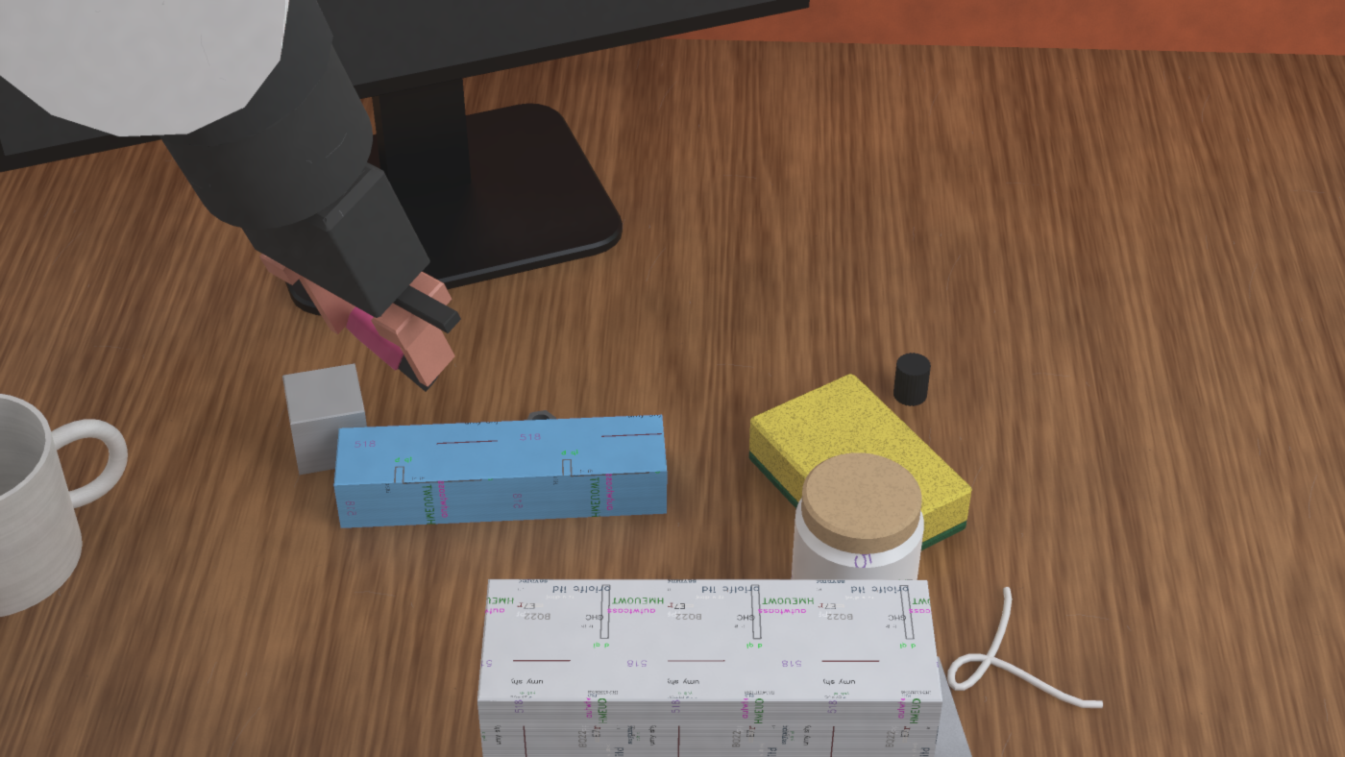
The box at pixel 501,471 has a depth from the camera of 1082 millimetres.
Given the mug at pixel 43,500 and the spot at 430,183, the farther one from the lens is the spot at 430,183.
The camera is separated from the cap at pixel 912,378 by 1158 millimetres.
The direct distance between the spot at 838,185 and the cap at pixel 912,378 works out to 219 millimetres.
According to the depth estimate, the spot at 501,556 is 1083 millimetres from the camera.
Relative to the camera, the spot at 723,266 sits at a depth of 1268 millimetres.
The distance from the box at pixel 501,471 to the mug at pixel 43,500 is 241 millimetres.
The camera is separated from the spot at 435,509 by 1092 millimetres.
